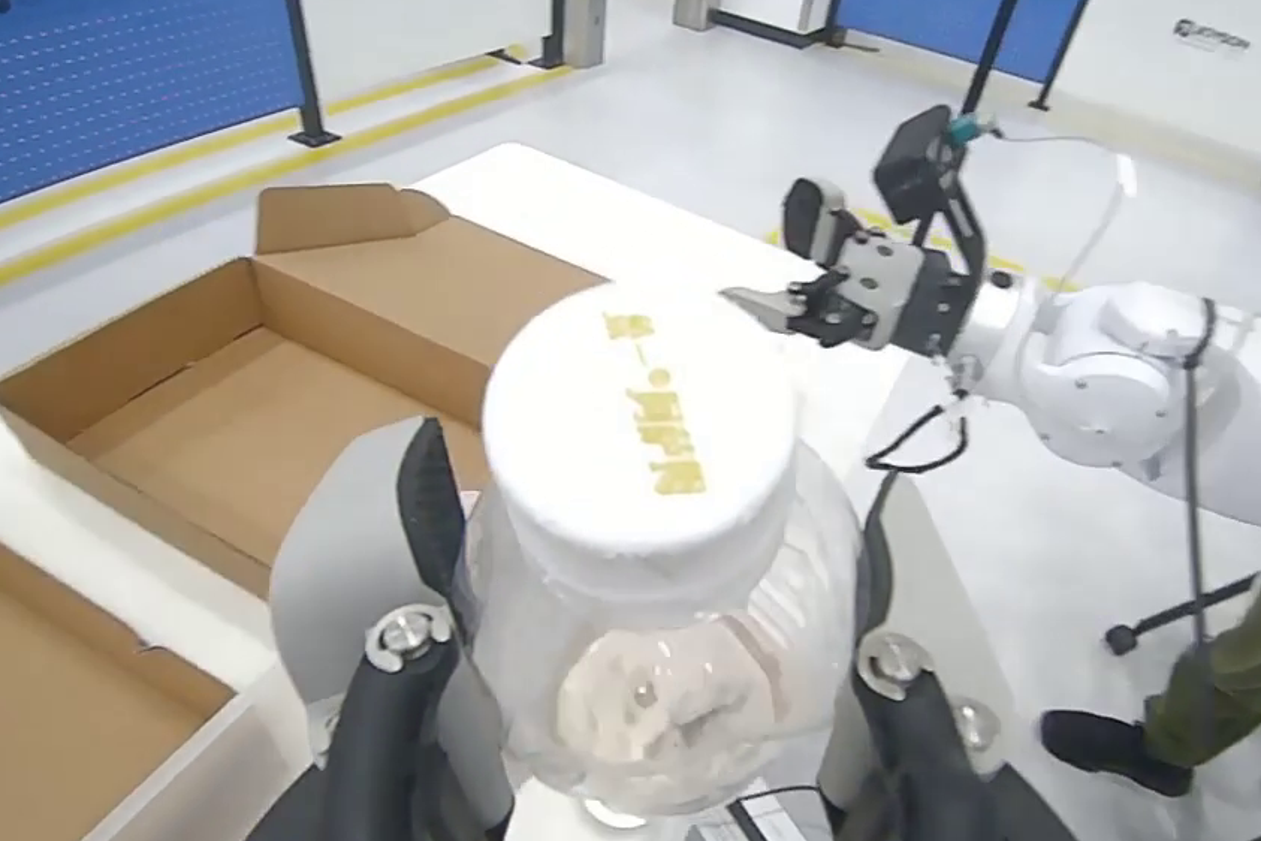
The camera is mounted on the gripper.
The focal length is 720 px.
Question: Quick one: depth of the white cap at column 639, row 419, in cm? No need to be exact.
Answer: 9 centimetres

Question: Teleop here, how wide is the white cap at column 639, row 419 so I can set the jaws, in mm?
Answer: 36 millimetres

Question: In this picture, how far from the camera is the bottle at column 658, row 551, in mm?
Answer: 80 millimetres

